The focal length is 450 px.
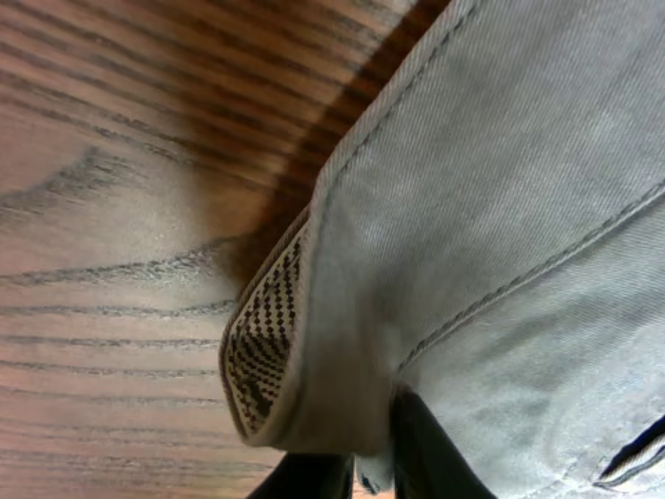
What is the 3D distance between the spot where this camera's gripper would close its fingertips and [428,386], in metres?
0.014

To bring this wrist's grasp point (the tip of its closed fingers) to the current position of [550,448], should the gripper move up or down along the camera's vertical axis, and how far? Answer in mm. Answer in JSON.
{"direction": "down", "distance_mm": 19}

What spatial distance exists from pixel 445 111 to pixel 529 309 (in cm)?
4.6

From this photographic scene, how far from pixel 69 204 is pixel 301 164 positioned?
39mm

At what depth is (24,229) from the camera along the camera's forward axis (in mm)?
81

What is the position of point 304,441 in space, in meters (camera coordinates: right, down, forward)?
(-0.004, 0.029, 0.069)

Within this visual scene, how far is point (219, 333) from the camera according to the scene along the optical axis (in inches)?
3.72

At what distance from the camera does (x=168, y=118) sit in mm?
71

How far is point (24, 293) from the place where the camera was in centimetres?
8.8

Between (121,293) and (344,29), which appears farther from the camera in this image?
(121,293)

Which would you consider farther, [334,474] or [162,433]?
[162,433]

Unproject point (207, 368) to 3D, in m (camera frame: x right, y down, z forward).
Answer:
(-0.027, 0.026, 0.100)

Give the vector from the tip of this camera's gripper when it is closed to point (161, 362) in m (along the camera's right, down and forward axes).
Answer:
(-0.044, -0.010, 0.004)

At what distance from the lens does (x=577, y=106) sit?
0.225 ft

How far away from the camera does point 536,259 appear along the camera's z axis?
0.272 ft

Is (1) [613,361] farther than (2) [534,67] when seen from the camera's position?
Yes

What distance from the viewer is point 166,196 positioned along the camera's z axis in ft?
0.256

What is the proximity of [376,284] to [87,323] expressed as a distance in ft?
0.186

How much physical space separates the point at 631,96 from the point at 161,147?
0.248ft

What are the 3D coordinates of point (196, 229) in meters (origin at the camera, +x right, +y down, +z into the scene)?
(-0.024, -0.004, 0.082)

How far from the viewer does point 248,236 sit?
3.25 inches

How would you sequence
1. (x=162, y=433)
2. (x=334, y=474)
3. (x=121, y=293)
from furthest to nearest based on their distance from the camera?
(x=162, y=433) > (x=121, y=293) > (x=334, y=474)

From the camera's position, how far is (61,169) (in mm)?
76

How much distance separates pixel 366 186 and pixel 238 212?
23mm

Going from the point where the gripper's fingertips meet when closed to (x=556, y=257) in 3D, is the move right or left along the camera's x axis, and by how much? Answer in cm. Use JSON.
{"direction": "right", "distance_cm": 3.4}

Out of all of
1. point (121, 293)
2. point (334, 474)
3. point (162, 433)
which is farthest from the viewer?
point (162, 433)

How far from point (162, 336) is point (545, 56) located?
86mm
